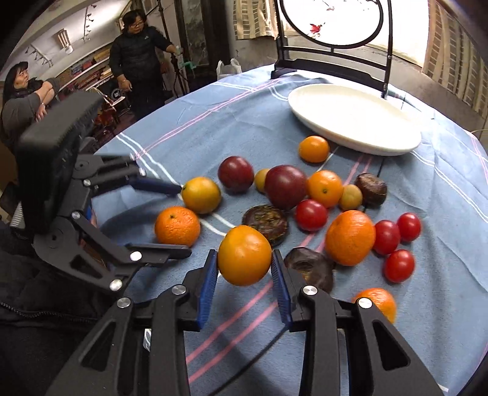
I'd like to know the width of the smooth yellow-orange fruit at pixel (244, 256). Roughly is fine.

around 33 millimeters

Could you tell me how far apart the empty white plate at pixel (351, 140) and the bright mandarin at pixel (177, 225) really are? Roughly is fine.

around 221 millimeters

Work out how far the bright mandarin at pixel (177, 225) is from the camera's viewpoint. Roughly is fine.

around 156 millimeters

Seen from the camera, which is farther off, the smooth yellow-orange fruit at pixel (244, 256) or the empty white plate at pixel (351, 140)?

the empty white plate

